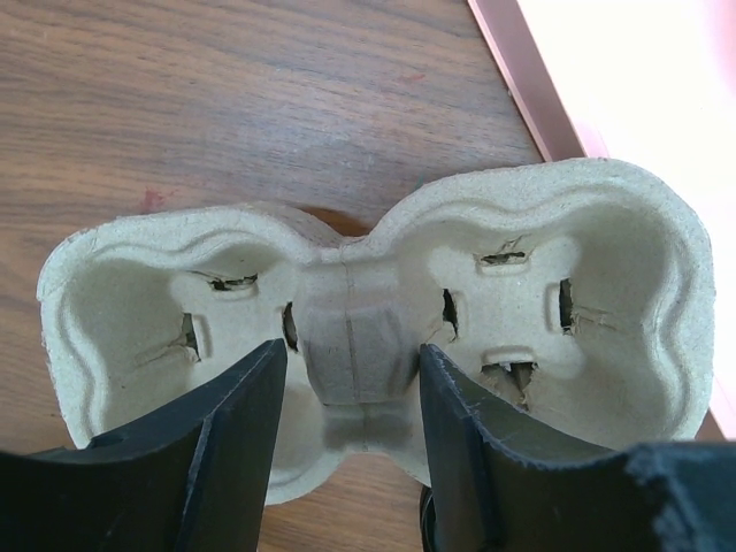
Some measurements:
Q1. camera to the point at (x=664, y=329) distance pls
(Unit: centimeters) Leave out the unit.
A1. 13.2

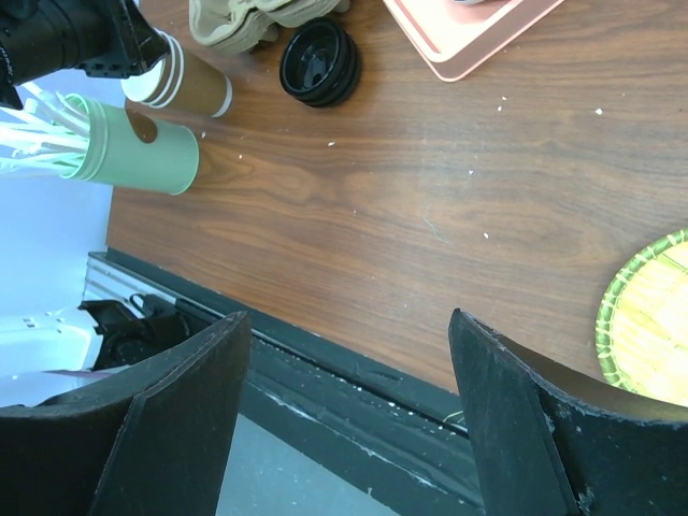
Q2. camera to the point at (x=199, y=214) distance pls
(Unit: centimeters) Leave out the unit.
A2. 62.8

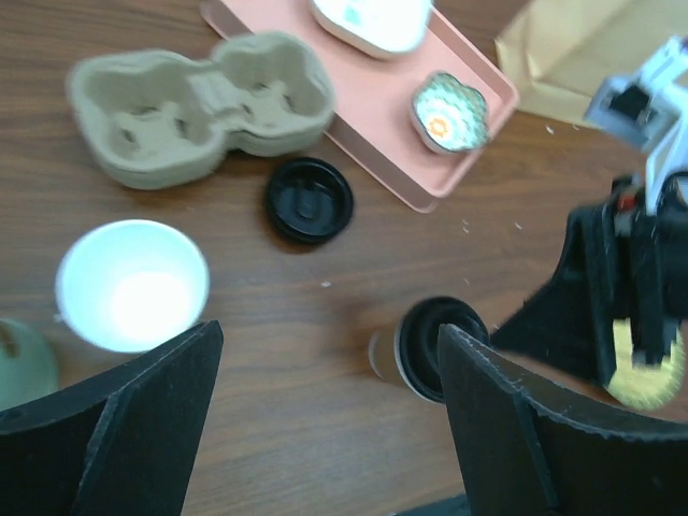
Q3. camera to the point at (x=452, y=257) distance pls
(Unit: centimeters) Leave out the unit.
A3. 49.4

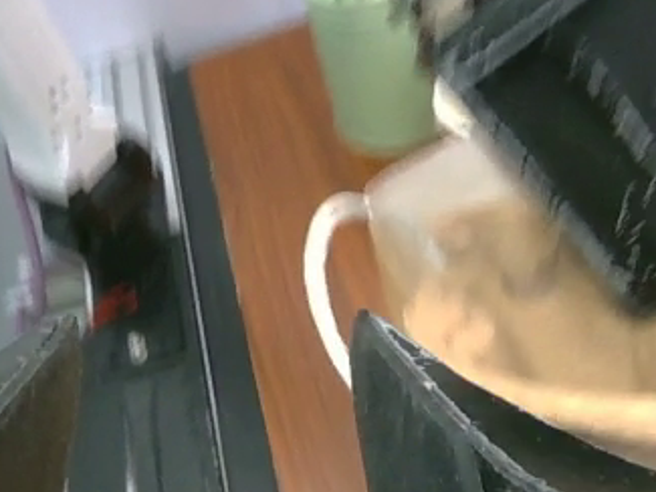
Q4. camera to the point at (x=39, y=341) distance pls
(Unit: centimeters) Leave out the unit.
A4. 12.3

